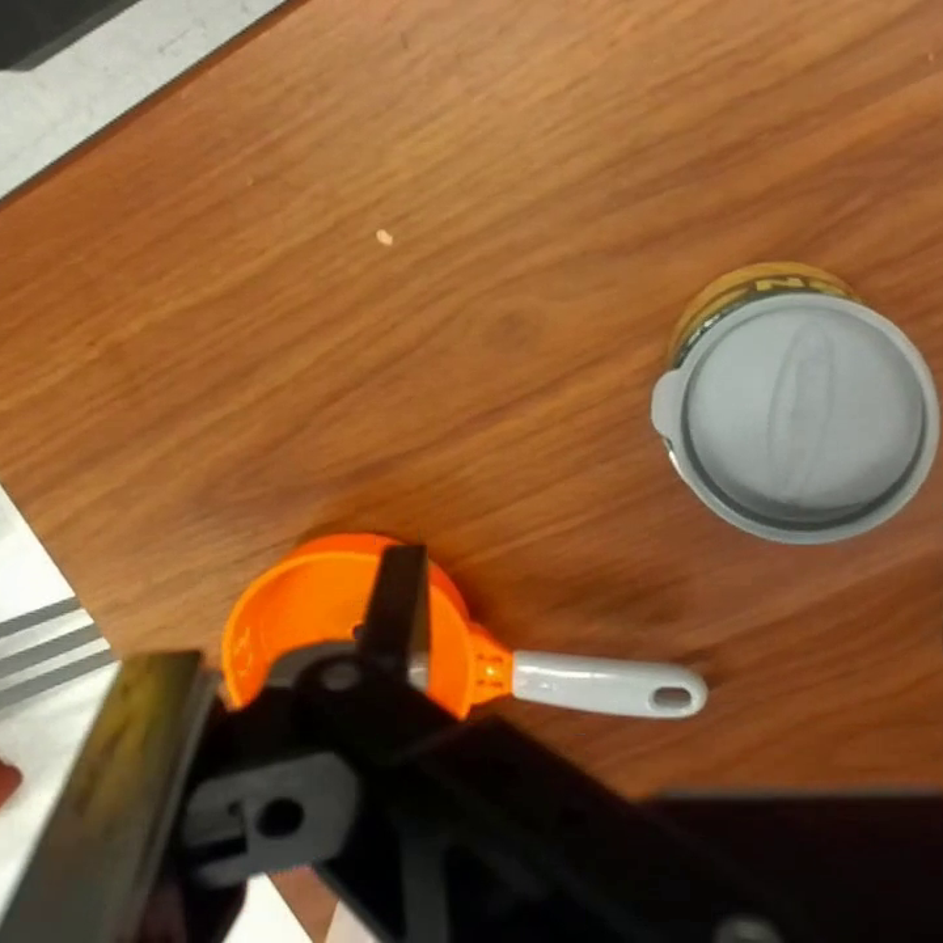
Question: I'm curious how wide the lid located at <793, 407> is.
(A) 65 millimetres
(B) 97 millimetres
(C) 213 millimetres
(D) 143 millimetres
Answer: A

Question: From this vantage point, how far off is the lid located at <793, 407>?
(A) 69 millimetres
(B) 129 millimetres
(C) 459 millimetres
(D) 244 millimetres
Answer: D

